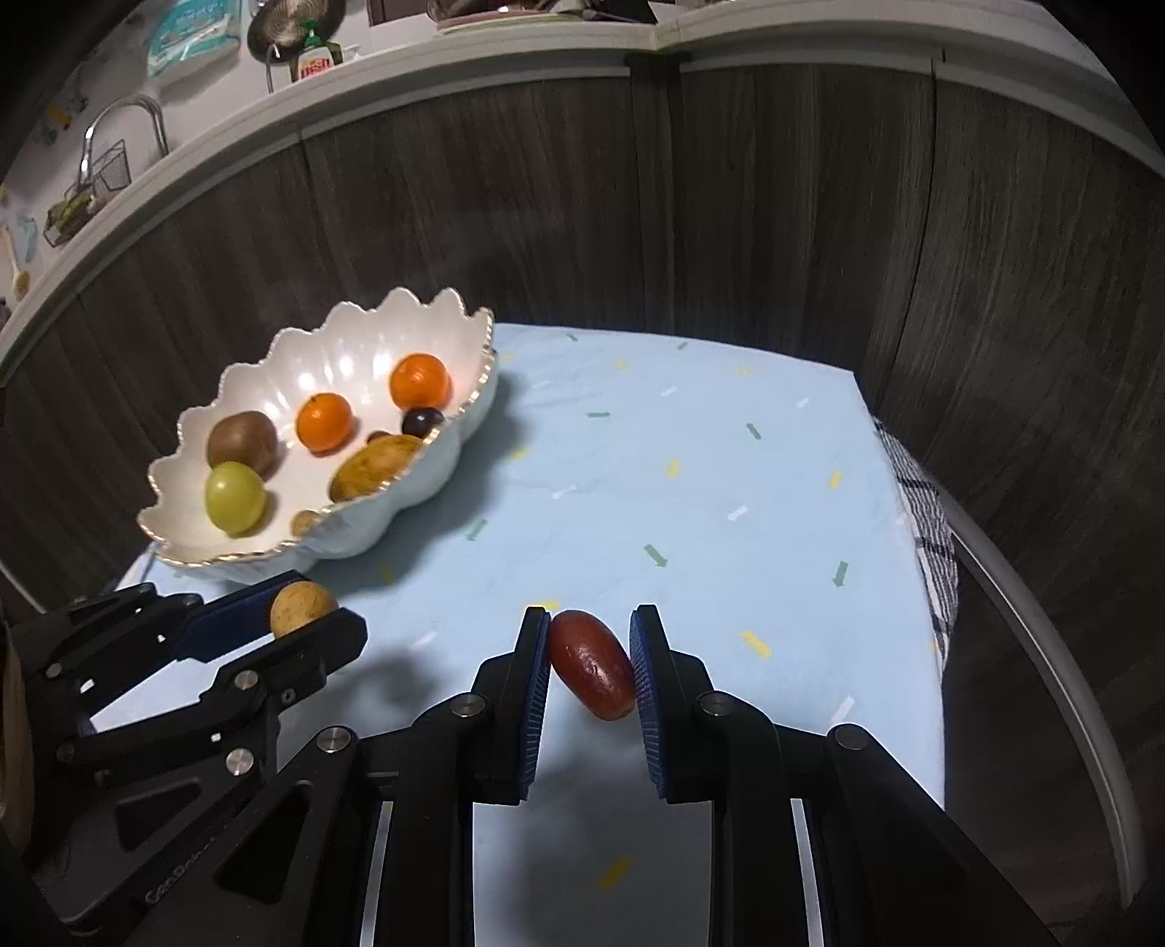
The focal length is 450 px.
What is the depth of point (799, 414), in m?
0.279
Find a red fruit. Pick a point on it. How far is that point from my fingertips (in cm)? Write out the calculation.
Where the fingertips would meet: pixel (592, 626), depth ≈ 12.9 cm
Red fruit: pixel (592, 663), depth ≈ 11.0 cm
Forward = object depth - fingertip depth = 11.0 - 12.9 = -1.9 cm
Right of the fingertips ≈ 0.0 cm
Down from the fingertips ≈ 0.5 cm
Straight-line distance = sqrt(forward^2 + right^2 + down^2) = sqrt((-1.9)^2 + 0.0^2 + 0.5^2) = 2.0 cm
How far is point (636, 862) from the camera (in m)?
0.126
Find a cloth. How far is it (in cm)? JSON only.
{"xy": [692, 474], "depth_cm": 25.6}
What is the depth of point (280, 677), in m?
0.096
